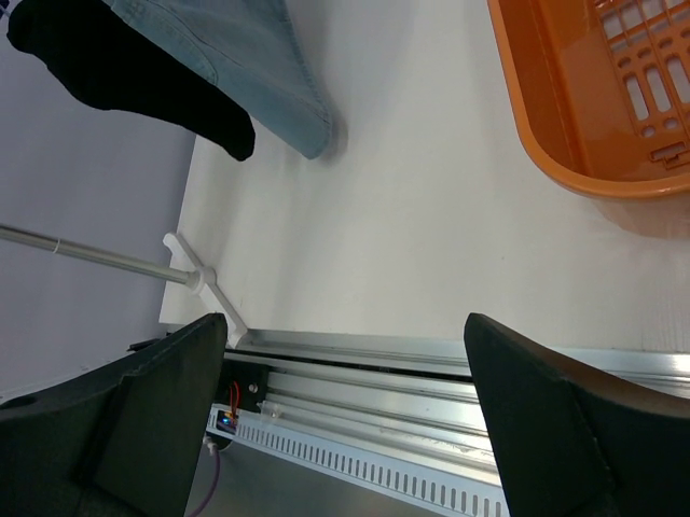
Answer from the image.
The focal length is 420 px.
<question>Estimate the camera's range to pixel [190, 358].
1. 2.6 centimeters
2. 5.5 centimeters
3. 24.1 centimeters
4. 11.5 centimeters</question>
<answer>4.</answer>
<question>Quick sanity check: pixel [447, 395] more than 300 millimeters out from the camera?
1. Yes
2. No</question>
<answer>1.</answer>
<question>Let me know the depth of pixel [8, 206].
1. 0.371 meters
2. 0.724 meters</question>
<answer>2.</answer>
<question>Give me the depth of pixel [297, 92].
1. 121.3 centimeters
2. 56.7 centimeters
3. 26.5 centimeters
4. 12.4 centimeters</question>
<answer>2.</answer>
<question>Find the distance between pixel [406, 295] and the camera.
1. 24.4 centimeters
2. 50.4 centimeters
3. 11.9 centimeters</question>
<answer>2.</answer>
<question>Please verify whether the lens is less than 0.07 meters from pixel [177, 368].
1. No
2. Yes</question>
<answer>1.</answer>
